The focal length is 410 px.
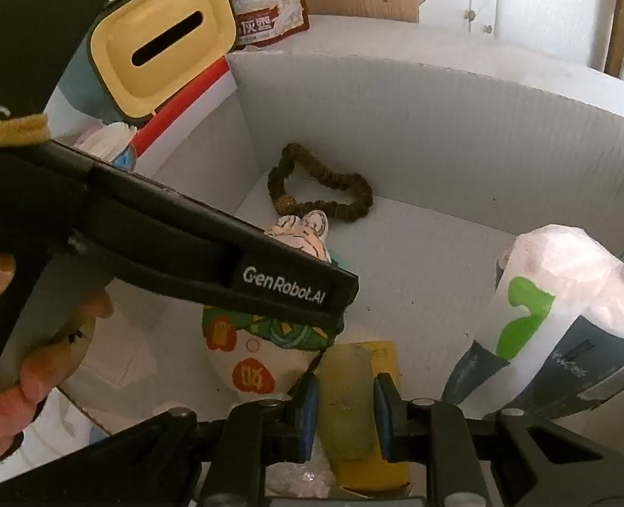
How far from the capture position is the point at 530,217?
22.9 cm

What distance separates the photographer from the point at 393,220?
27.0cm

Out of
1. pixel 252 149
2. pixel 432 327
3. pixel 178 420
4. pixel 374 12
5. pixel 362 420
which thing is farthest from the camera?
pixel 374 12

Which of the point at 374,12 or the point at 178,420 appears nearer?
the point at 178,420

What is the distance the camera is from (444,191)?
0.827 feet

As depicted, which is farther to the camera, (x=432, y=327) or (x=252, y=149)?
(x=252, y=149)

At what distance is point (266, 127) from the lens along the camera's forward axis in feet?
0.921

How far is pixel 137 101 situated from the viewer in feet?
1.234

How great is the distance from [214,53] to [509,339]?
44.6cm

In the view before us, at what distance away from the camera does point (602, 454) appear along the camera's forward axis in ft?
0.182

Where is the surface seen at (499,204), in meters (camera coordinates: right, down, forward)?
(0.116, -0.032, 0.237)

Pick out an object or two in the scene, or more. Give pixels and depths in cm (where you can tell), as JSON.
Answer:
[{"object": "pale yellow-green tube", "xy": [347, 397]}, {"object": "tissue pack", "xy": [563, 315], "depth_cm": 10.2}, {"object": "colourful snack packet", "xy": [262, 353], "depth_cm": 17.9}, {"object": "yellow-lidded tissue holder", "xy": [163, 40], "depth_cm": 37.0}, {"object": "box", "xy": [459, 123], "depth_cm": 21.1}, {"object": "brown bead bracelet", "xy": [322, 189]}]

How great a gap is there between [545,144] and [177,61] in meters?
0.370

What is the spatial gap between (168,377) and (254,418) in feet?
0.570

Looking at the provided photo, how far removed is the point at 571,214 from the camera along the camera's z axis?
0.209m

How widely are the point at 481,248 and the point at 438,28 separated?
34.5cm

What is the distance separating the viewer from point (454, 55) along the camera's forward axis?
1.288 feet

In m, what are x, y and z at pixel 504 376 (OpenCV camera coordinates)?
(0.062, 0.040, 0.119)
